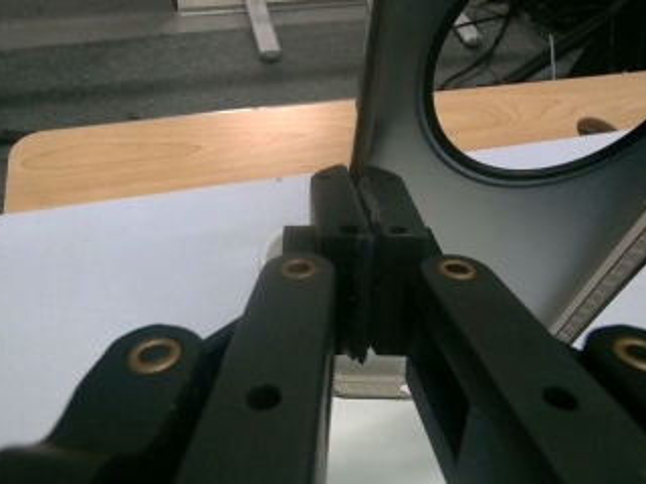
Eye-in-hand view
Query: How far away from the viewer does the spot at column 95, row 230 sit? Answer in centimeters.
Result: Looks like 29.7 cm.
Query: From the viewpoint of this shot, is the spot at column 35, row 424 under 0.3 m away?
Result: Yes.
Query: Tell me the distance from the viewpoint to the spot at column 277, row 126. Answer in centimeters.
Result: Looks like 39.8 cm.
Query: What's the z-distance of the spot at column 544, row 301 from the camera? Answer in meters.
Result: Around 0.169 m.
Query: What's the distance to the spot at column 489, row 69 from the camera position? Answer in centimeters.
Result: Roughly 150.5 cm.
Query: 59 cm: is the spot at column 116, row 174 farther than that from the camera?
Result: No.
